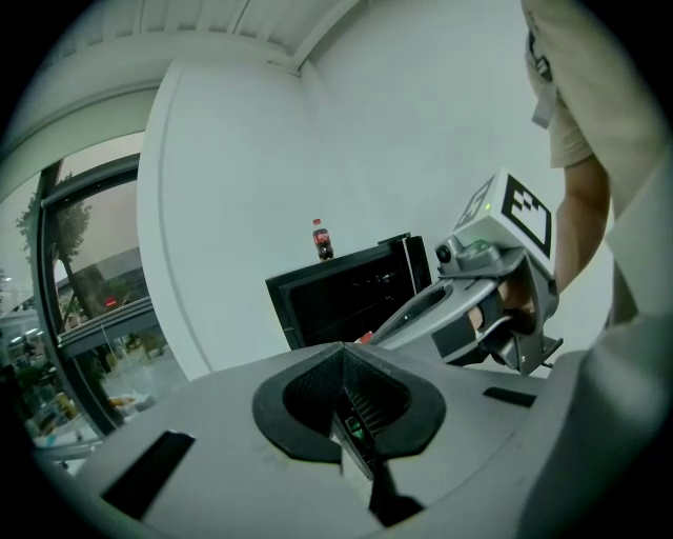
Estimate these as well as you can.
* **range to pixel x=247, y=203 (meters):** 0.599
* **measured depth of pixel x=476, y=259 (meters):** 0.110
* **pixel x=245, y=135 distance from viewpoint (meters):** 0.604
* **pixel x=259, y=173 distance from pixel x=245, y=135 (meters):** 0.261
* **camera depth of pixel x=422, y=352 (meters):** 0.087
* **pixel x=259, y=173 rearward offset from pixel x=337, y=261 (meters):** 0.282
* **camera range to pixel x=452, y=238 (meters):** 0.137
